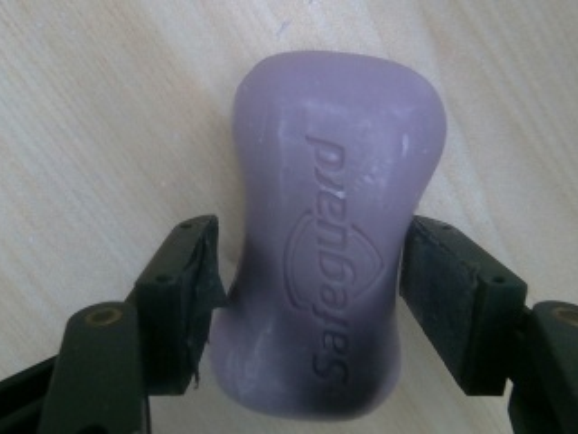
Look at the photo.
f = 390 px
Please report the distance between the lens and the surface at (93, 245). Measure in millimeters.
121
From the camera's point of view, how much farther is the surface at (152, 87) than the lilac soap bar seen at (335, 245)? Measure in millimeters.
30
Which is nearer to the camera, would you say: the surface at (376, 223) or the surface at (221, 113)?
surface at (376, 223)
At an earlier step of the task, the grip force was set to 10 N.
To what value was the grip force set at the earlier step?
10 N
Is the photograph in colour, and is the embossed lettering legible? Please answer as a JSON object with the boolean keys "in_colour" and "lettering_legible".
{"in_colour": true, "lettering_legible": true}
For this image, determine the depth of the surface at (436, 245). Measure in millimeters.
85
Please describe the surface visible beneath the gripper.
The surface is pale and has a wood-grain appearance.
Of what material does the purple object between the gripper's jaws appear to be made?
The purple object appears to be made of solid soap.
